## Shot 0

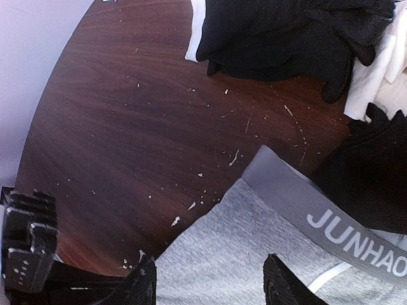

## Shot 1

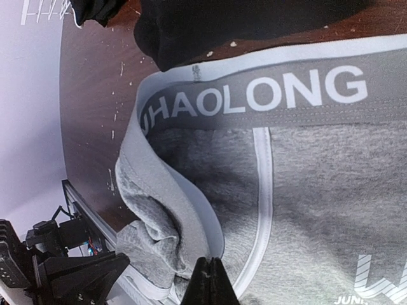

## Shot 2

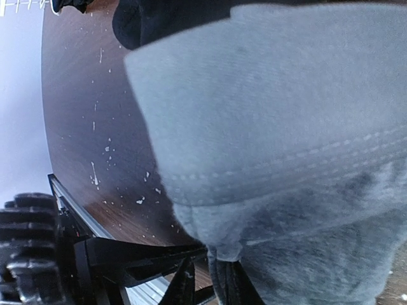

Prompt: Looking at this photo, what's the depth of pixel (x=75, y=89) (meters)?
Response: 0.247

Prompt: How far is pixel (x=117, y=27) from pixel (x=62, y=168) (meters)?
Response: 0.383

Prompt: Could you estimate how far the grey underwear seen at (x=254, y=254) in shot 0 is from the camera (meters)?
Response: 0.148

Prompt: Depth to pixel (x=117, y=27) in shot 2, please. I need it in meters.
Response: 0.111

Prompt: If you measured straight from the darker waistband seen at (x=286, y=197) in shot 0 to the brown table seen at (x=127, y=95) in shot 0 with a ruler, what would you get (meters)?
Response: 0.206

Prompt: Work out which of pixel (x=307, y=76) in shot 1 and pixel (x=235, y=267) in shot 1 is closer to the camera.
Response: pixel (x=307, y=76) in shot 1

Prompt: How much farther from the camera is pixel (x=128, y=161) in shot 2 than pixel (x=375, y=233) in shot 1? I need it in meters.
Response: 0.107

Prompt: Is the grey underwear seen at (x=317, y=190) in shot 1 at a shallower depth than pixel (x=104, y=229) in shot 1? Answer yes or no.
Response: Yes.

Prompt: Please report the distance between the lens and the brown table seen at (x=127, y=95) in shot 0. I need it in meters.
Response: 0.243

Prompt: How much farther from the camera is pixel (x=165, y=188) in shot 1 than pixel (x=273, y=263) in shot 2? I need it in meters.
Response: 0.030

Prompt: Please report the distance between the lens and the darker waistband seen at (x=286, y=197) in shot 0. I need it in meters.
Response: 0.149

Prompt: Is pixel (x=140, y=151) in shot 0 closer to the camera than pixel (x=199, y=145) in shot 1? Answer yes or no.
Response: No.

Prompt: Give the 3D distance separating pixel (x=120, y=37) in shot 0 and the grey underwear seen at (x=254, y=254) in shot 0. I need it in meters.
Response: 0.322

